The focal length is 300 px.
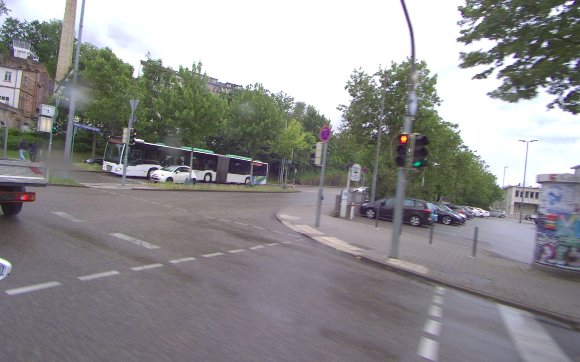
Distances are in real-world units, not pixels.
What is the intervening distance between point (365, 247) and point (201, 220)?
5.35 metres

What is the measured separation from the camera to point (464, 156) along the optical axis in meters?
35.3

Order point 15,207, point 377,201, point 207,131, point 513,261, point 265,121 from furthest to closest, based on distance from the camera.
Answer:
point 265,121, point 377,201, point 207,131, point 513,261, point 15,207

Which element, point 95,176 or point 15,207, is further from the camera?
point 95,176

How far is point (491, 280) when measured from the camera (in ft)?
22.2

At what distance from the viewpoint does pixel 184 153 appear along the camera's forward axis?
26.2 metres

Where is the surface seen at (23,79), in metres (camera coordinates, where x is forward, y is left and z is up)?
(53.21, 47.80, 18.81)

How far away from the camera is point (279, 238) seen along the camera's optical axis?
874 centimetres

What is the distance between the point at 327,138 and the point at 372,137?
16472mm

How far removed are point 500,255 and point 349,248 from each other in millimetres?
7328

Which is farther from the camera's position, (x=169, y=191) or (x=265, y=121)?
(x=265, y=121)

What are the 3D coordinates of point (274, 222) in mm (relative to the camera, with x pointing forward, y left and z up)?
(11550, 647, -1238)

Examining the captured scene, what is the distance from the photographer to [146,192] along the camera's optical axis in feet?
52.2

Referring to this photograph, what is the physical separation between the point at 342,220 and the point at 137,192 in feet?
34.6

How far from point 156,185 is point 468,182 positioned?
156ft

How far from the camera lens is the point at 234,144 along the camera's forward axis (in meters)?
42.6

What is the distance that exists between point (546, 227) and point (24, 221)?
43.7ft

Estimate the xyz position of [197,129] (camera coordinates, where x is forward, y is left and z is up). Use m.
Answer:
(20.37, 6.39, 3.90)

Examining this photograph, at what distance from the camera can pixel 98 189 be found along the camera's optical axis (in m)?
14.2

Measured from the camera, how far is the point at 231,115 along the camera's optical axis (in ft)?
84.5

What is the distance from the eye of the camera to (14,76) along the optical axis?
5183cm

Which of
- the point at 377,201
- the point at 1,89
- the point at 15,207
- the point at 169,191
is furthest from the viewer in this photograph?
the point at 1,89
